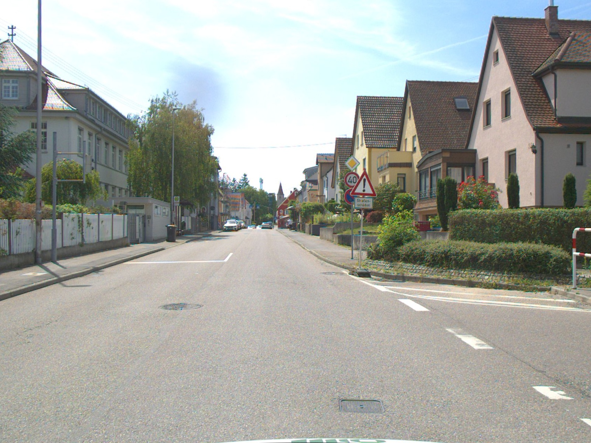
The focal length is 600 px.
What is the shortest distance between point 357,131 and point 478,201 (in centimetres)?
4185

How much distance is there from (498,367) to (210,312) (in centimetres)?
484

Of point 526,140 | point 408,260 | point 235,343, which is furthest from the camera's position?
point 526,140

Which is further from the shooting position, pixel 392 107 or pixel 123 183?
pixel 392 107

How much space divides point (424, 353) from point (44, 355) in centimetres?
433

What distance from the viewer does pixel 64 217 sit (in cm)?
2252

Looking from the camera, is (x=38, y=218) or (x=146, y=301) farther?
(x=38, y=218)

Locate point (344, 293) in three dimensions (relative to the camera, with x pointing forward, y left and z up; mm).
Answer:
(12222, -995, -1410)

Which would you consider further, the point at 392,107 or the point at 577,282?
the point at 392,107

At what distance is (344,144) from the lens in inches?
3019

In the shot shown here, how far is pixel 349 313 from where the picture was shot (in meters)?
9.69

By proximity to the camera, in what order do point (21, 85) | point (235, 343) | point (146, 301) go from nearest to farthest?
point (235, 343)
point (146, 301)
point (21, 85)

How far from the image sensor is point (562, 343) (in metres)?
7.29

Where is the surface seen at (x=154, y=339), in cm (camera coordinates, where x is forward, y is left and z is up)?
(751, 176, -141)

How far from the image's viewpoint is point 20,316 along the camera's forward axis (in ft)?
32.1

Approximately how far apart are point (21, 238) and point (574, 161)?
21756mm

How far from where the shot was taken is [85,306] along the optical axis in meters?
10.7

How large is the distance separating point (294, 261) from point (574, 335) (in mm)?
14983

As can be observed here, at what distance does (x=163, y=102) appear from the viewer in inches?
2032

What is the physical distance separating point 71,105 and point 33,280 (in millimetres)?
33375

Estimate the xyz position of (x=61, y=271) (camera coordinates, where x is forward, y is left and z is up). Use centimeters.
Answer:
(1714, 667, -135)

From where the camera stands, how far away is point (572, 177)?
23.1m

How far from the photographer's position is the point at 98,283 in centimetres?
1477
